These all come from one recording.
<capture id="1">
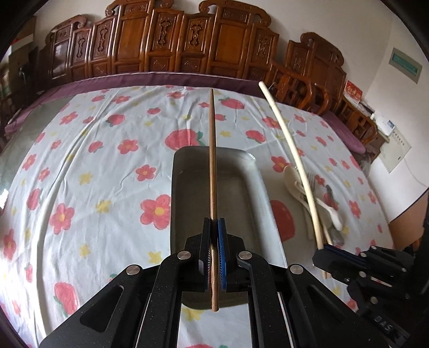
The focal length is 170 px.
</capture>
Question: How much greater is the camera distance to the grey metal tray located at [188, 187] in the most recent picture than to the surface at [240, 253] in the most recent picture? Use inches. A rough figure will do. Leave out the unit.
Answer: 7

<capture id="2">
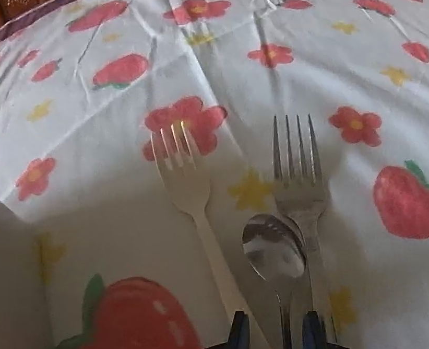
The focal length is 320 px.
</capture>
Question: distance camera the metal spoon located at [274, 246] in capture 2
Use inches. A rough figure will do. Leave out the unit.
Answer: 6

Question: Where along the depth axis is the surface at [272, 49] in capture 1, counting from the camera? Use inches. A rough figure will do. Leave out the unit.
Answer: 34

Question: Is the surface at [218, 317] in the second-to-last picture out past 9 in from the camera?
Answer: no

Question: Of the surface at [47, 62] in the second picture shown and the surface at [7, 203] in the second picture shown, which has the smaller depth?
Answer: surface at [7, 203] in the second picture shown

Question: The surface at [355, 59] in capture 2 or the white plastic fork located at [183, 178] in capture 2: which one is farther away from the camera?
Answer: surface at [355, 59] in capture 2

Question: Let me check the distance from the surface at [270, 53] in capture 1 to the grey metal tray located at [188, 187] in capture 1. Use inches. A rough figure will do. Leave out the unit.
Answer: 49

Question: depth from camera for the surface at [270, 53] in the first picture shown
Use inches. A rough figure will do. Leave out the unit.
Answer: 35

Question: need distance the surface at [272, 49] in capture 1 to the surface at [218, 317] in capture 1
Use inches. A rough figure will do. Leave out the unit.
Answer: 56

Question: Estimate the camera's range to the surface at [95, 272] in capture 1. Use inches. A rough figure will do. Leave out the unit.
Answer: 6

